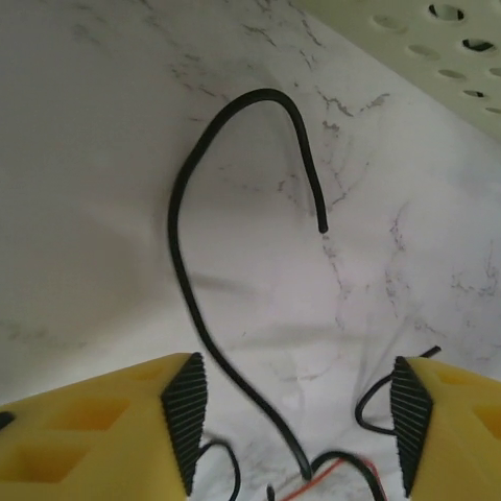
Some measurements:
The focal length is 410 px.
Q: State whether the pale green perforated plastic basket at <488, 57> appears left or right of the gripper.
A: right
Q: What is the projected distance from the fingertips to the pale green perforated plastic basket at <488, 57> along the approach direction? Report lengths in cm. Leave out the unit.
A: 3.6
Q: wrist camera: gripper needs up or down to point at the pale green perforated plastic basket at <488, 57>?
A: up
